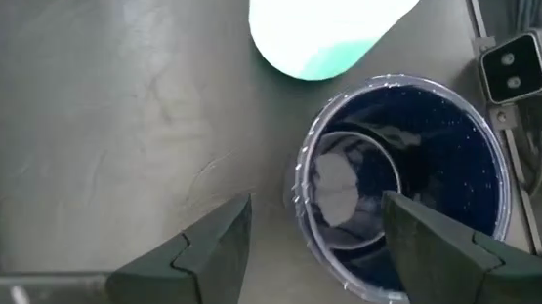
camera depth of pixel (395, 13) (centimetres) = 15.0
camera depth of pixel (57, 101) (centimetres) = 21.5
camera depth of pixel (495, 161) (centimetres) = 14.5
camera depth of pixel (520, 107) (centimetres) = 23.4
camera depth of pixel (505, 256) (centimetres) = 5.9
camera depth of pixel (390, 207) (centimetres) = 9.6
